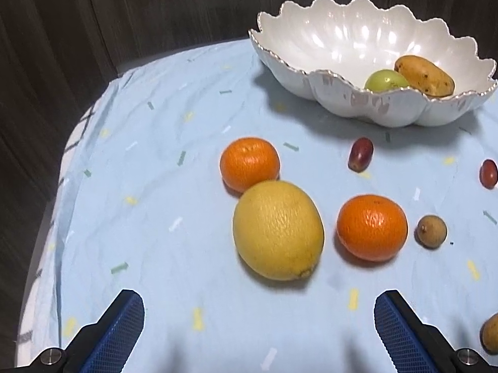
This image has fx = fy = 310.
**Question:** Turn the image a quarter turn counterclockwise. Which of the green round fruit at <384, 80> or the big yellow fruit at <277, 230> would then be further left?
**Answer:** the green round fruit

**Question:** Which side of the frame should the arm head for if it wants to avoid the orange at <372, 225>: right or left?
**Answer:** left

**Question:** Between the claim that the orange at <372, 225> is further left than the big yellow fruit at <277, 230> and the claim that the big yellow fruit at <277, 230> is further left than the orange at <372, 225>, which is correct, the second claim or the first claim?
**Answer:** the second claim

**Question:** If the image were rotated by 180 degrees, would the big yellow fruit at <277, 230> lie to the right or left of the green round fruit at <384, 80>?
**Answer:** right

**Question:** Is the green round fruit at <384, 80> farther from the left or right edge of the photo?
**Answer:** left

